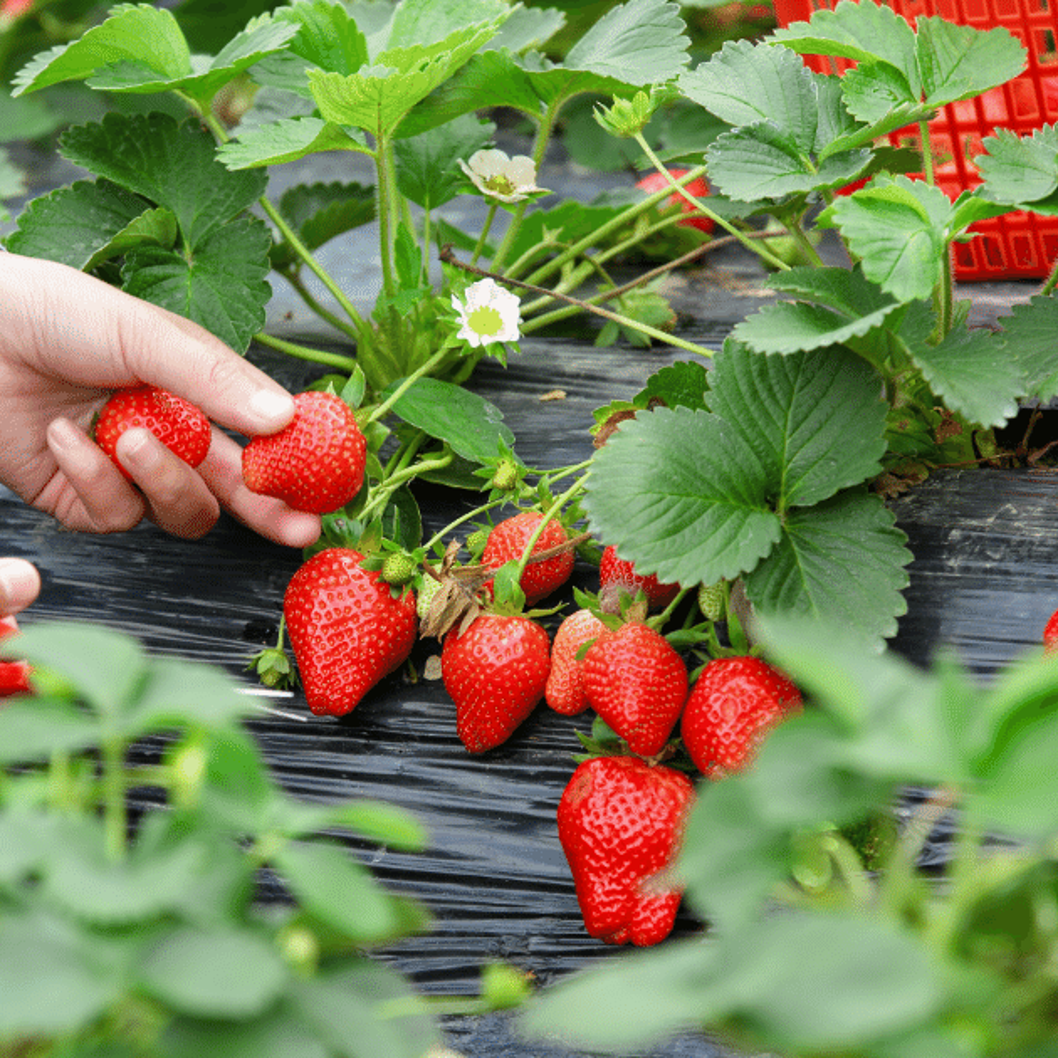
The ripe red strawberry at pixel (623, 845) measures 0.032 meters across.
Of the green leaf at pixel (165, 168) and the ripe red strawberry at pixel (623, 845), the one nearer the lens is the ripe red strawberry.
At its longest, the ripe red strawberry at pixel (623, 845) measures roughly 0.050 meters.
